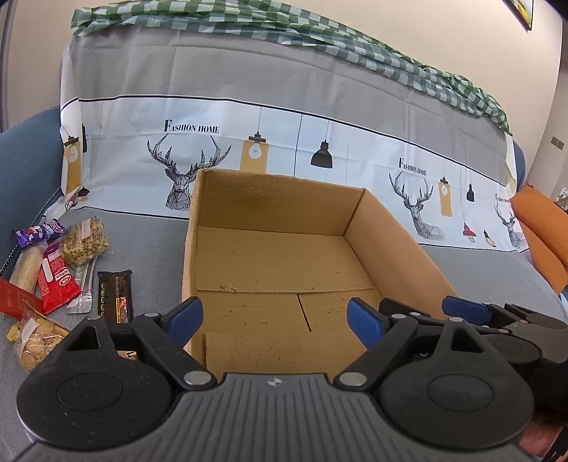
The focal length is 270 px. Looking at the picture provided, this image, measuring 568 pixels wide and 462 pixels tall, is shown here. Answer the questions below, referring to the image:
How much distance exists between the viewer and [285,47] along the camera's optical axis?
50.7cm

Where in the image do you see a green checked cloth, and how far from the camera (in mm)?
(320, 43), 515 mm

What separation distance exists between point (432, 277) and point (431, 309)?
0.136 ft

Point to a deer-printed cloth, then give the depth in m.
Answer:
(284,149), 0.607 m

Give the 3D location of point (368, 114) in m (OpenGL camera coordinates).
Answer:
(0.248, 0.331, -0.623)

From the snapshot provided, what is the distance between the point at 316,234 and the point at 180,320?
38.2 cm

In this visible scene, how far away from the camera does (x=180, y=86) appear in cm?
49.3

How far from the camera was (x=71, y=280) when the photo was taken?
10.92 inches

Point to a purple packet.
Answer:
(39, 235)

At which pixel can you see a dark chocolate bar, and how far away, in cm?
(115, 297), 28.8 cm

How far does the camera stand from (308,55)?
20.79 inches

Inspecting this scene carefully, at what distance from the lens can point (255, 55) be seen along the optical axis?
50.2 centimetres

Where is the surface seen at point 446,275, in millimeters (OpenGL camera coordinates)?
(398, -86, -519)

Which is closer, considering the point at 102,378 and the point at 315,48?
the point at 102,378

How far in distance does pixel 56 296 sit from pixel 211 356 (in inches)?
8.99

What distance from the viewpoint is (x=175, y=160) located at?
533 millimetres

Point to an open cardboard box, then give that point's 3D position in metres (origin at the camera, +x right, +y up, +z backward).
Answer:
(280, 249), at (0.008, -0.017, -0.424)

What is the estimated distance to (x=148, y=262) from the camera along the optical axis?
1.209ft

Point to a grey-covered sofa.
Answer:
[142, 256]

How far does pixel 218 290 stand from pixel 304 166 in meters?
0.411

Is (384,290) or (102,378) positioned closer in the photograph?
(102,378)

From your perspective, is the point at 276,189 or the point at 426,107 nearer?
the point at 276,189

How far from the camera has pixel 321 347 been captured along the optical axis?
296 millimetres
